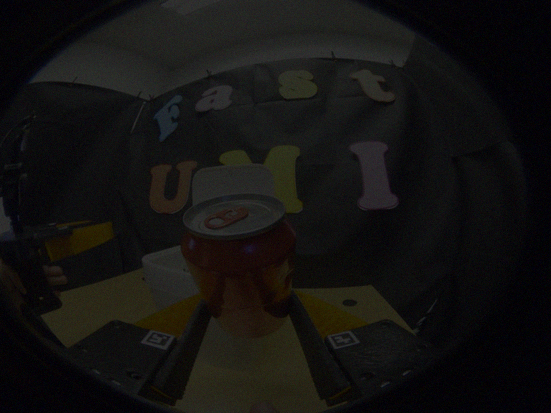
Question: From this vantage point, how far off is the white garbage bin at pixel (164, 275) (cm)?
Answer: Depth: 19.6cm.

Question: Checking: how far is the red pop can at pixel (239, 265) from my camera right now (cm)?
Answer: Approximately 7.5cm.

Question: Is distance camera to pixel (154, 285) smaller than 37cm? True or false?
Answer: true

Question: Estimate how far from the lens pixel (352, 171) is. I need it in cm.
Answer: 63.1cm from the camera.

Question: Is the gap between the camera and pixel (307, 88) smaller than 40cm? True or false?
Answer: false

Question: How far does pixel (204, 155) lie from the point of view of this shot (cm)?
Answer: I'd say 78.1cm.

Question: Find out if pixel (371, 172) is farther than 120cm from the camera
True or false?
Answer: false

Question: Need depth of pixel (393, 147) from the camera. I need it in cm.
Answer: The depth is 57.6cm.

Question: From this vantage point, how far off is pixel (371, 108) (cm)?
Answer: Close to 60.5cm.

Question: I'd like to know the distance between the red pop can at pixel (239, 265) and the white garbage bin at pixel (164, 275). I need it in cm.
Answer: About 19.4cm apart.

